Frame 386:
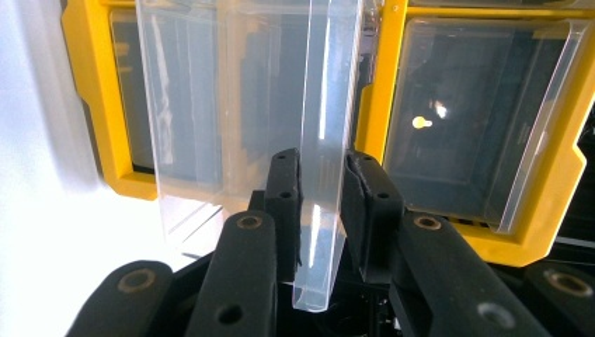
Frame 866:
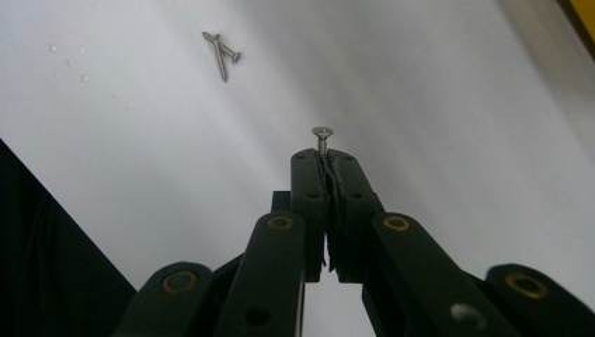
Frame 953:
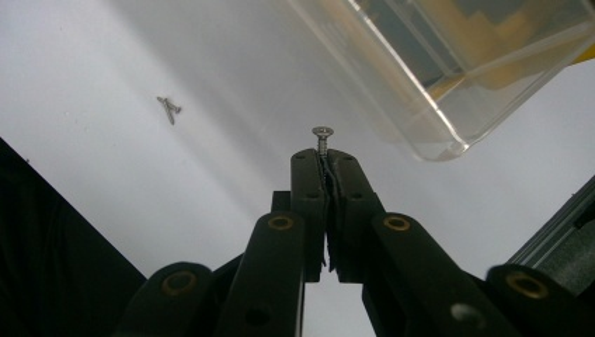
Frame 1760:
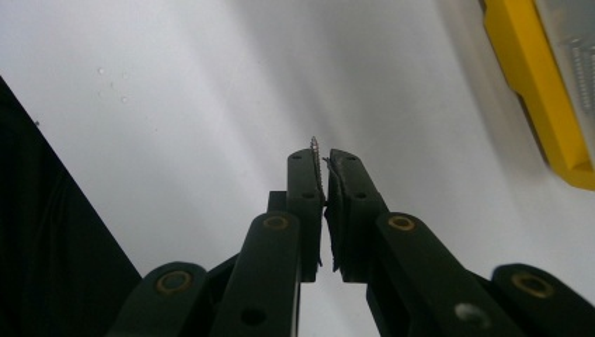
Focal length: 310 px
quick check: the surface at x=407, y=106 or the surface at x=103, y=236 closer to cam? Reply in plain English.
That would be the surface at x=407, y=106.
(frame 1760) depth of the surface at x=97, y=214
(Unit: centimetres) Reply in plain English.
Close to 21.1 centimetres.
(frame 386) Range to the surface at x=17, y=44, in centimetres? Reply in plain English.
Close to 17.7 centimetres.
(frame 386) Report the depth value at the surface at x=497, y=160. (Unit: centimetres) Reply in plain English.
Somewhere near 17.6 centimetres.
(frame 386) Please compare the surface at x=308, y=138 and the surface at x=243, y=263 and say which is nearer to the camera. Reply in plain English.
Should be the surface at x=243, y=263.
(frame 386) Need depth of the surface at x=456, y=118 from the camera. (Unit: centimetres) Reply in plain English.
Close to 17.5 centimetres.
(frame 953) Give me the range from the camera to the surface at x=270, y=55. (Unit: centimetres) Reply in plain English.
Looks like 29.1 centimetres.
